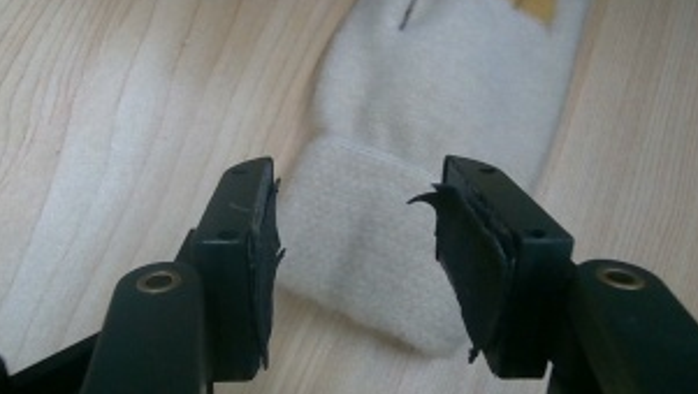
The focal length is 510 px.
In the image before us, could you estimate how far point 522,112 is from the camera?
0.188 m

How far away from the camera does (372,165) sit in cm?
16.5

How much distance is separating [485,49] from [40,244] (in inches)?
6.60

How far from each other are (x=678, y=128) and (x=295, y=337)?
183 mm

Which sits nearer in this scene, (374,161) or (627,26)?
(374,161)

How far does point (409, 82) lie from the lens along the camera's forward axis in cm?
17.2

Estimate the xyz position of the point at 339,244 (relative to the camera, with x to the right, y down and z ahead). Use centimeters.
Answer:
(-0.3, 1.5, 15.6)

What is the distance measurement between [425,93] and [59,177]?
12.9cm

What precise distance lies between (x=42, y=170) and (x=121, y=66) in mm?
48

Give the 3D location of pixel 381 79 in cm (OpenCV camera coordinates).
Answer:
(1.1, -4.0, 17.6)

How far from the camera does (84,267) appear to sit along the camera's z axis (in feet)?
0.529

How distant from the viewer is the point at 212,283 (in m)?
0.079

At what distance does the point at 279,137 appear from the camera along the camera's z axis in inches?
7.38

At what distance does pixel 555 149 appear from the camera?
8.09 inches

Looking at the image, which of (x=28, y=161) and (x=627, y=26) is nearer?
(x=28, y=161)

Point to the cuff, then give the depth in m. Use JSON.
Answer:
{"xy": [360, 244], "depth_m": 0.157}

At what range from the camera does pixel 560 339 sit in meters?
0.080

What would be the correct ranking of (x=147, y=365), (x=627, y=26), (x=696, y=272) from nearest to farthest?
(x=147, y=365)
(x=696, y=272)
(x=627, y=26)
